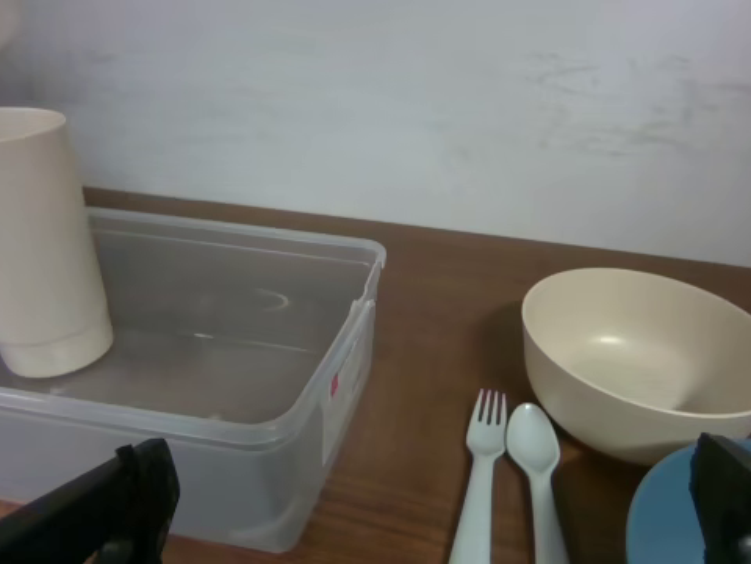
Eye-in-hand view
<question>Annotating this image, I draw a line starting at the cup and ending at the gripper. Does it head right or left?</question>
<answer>right</answer>
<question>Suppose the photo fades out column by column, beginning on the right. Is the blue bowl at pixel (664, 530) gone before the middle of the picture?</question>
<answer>yes</answer>
